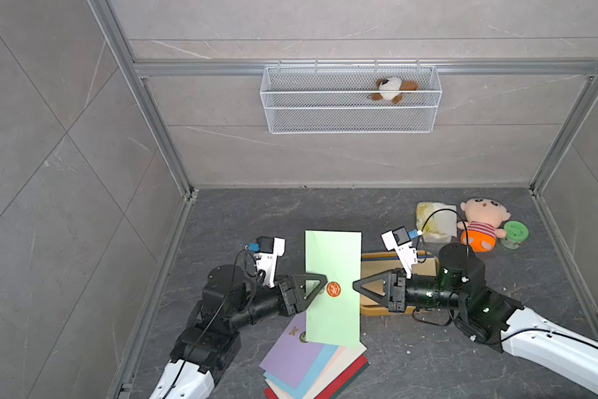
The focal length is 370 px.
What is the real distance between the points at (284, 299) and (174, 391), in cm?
20.9
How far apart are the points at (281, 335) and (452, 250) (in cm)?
51.0
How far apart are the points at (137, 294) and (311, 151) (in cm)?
65.1
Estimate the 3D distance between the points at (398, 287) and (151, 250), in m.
0.775
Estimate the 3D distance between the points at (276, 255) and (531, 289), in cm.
72.1
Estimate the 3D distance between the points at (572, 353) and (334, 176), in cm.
88.9
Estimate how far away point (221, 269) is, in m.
0.592
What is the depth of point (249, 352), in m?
0.883
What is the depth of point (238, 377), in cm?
85.1
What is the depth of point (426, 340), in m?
0.904
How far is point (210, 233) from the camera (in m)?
1.119
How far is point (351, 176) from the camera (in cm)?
124.6
